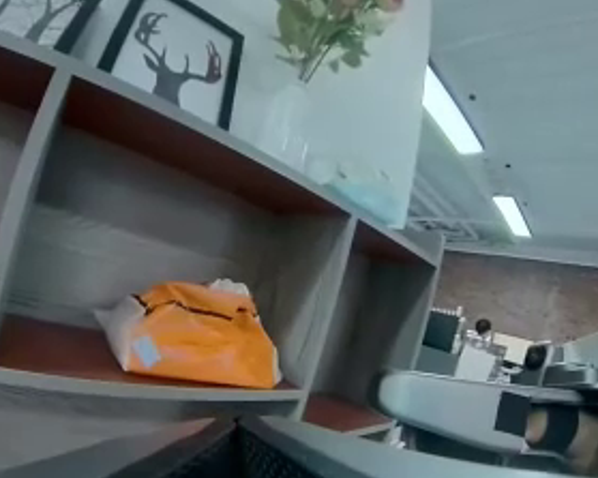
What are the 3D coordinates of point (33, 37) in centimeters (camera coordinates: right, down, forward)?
(-23.7, -19.4, 21.1)

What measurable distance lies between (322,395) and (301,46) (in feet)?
1.813

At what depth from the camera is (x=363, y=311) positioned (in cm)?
62.1

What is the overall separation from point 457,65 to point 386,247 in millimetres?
2472

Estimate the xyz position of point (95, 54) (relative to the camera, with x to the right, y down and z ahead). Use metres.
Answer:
(-0.214, -0.207, 0.283)

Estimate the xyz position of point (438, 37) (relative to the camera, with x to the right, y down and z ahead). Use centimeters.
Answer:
(102.0, -141.1, 206.6)

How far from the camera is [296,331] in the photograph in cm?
38.1

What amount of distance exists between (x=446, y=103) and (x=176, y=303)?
7.743ft

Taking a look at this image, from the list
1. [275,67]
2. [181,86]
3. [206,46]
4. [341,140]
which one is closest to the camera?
[181,86]

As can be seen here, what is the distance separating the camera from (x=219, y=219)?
40.3cm

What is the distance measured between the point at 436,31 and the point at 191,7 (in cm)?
229.8

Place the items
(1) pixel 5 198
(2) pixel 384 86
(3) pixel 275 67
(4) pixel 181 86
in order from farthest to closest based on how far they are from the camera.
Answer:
(2) pixel 384 86
(3) pixel 275 67
(4) pixel 181 86
(1) pixel 5 198

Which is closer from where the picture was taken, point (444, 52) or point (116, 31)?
point (116, 31)

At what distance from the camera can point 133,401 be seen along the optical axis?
0.333 meters

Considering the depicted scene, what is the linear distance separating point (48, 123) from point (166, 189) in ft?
0.610

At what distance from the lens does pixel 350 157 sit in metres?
0.577

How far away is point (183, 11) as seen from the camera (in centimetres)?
34.3

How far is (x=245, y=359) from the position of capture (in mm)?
293

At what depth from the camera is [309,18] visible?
0.330m

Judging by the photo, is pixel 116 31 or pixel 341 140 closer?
pixel 116 31

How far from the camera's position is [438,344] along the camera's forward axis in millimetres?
2642

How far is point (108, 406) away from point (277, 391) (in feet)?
0.673
